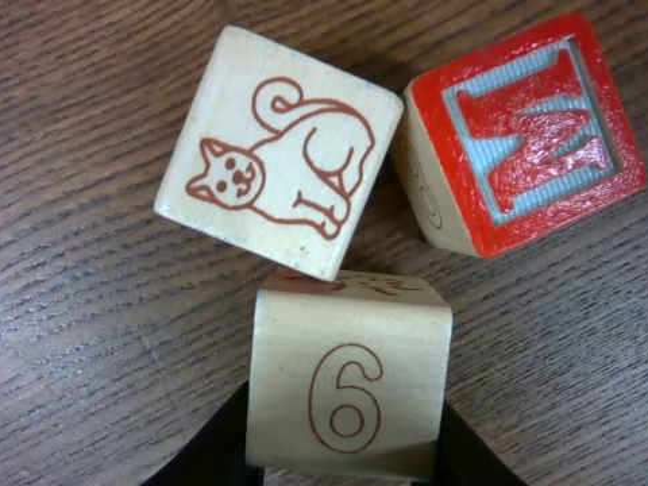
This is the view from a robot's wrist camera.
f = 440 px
Q1. Could you tell me how far apart the point at (x=200, y=397) and the point at (x=624, y=257) really are in centimetres? Roughly is fine. Leave out the unit.
A1. 10

Q2. Which one's further back, the point at (x=253, y=227) or the point at (x=200, y=397)?
A2. point at (x=200, y=397)

Q3. The point at (x=490, y=122) — depth in centimetres? Roughly is fine. Leave out the unit.
A3. 7

Q4. Range to the point at (x=205, y=262) in centimetres? Roughly is fine. Leave out the unit.
A4. 10

Q5. How far would I have to move to get from the point at (x=78, y=65) to the point at (x=253, y=227) in a straight line in centimetres? Roughly is fine. Leave out the unit.
A5. 6

Q6. Does the point at (x=624, y=257) sit beyond the 7 cm mark from the camera? Reply YES or NO.
A6. YES.

Q7. distance camera the point at (x=78, y=65)
(in centimetres) Roughly is fine. Leave out the unit.
A7. 9

